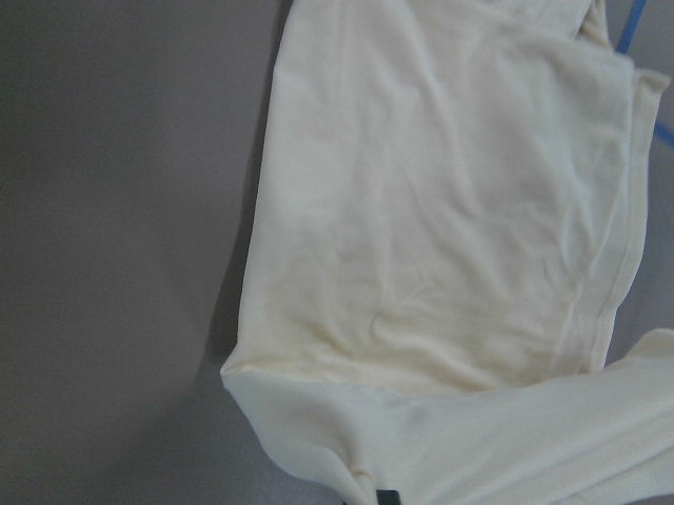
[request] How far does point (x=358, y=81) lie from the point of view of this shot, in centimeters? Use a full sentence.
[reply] The range from the camera to point (x=358, y=81) is 28.3 cm.
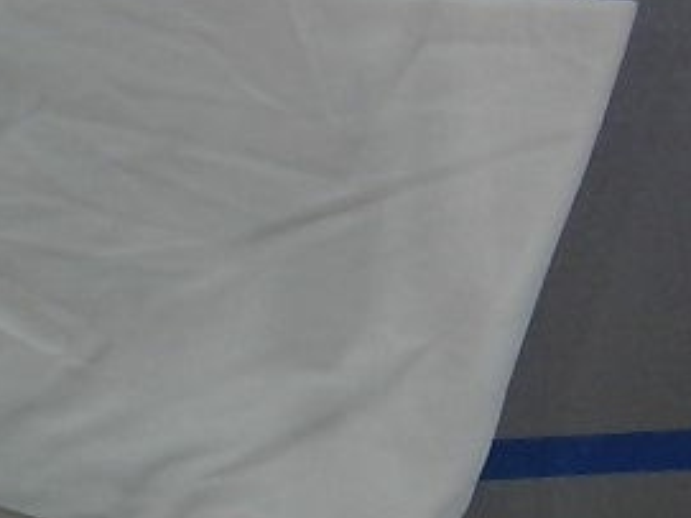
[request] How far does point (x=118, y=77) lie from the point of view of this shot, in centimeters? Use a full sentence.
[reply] The range from the camera to point (x=118, y=77) is 29.5 cm.
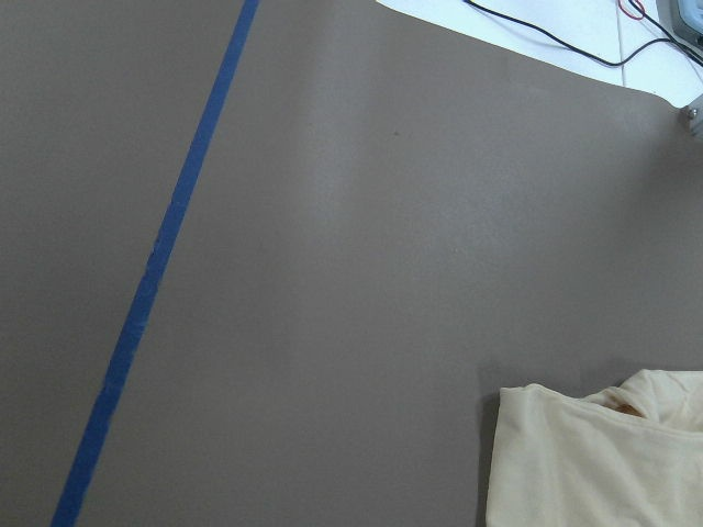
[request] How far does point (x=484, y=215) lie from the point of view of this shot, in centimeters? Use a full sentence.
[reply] The range from the camera to point (x=484, y=215) is 34.3 cm.
